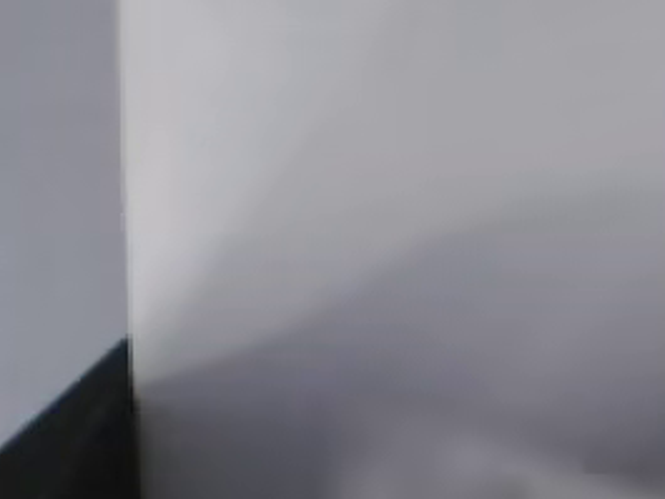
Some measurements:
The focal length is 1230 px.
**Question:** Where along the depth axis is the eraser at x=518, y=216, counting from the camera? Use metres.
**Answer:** Maybe 0.095 metres.

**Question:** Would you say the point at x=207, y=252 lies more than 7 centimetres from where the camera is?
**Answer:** Yes

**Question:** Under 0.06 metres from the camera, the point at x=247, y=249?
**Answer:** No

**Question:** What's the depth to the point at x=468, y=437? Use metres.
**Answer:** About 0.101 metres.

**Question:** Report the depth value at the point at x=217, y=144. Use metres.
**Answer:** That's 0.096 metres.

